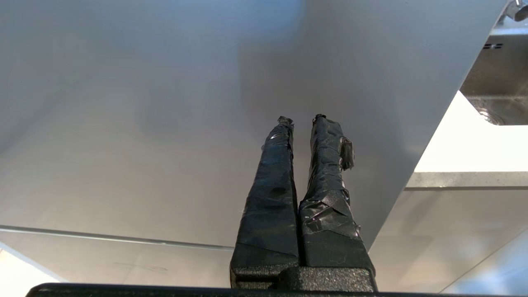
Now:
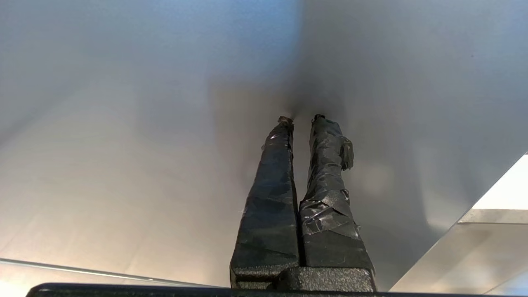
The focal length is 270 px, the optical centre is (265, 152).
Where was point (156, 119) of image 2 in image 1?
[177, 68]
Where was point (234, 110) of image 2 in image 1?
[237, 57]
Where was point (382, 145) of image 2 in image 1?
[350, 83]
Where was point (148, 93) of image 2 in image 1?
[172, 46]
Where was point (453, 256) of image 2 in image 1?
[442, 224]
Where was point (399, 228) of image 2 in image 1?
[375, 166]
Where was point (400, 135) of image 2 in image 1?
[363, 73]
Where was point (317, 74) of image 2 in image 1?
[297, 24]
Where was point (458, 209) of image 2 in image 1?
[419, 143]
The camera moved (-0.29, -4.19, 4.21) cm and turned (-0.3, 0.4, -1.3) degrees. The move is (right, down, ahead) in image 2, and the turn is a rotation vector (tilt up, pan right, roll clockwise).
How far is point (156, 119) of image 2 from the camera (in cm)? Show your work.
Same point in image 1: (177, 68)
Lens distortion: small
Without the rotation = (177, 68) rotated by (0.3, -0.4, 1.3) degrees = (177, 64)
Shift in y = 64 - 119 = -55 px
Pixels from centre = 64 - 152 = -88 px
Depth = (focal length × move down - pixels from centre × move ahead) / shift = (270 × (-4.19) - (-88) × 4.21) / (-55) = (-1131.3 - (-370.48)) / (-55) = -760.82 / (-55) = 13.8 cm
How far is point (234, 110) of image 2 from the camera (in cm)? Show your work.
Same point in image 1: (237, 57)
Lens distortion: small
Without the rotation = (237, 57) rotated by (0.3, -0.4, 1.3) degrees = (237, 55)
Shift in y = 55 - 110 = -55 px
Pixels from centre = 55 - 152 = -97 px
Depth = (focal length × move down - pixels from centre × move ahead) / shift = (270 × (-4.19) - (-97) × 4.21) / (-55) = (-1131.3 - (-408.37)) / (-55) = -722.93 / (-55) = 13.1 cm
